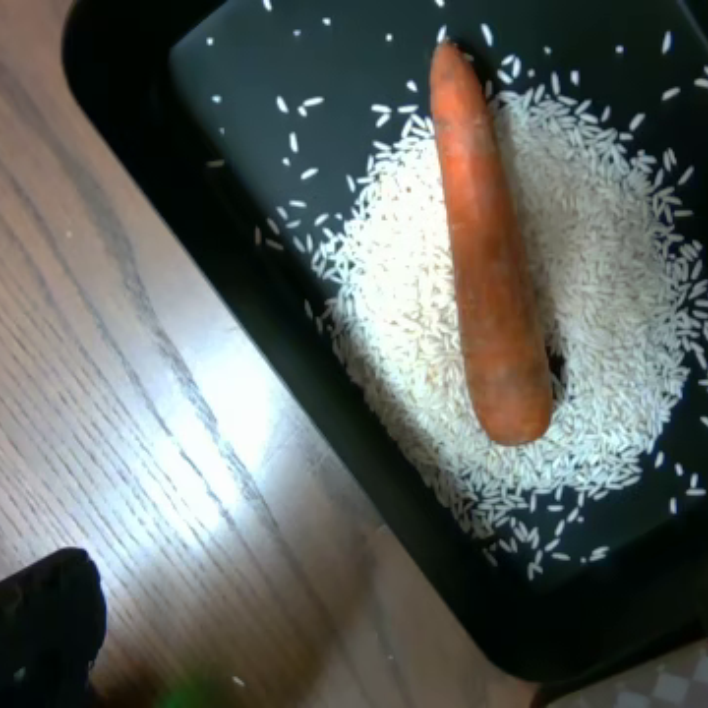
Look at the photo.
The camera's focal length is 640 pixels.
Q: Would the fingertips overshoot the level of the black tray at 559,628 were the gripper moved 6 cm forward along its axis? (Y/N)
A: N
Q: which way should the gripper go, right or left, to give the carrot at 502,341 more room?
A: left
Q: Considering only the image, should the black tray at 559,628 be slid left or right to align with the gripper?
A: left
Q: Compared to the black tray at 559,628, is the carrot at 502,341 down or up on screen?
A: up
